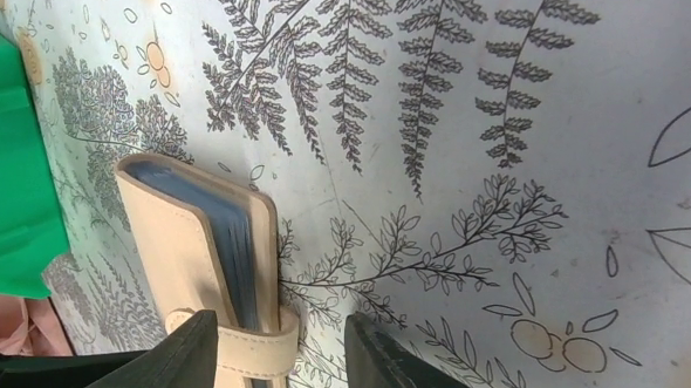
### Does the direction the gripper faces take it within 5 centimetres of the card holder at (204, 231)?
yep

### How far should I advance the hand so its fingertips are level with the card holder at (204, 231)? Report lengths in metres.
approximately 0.024 metres

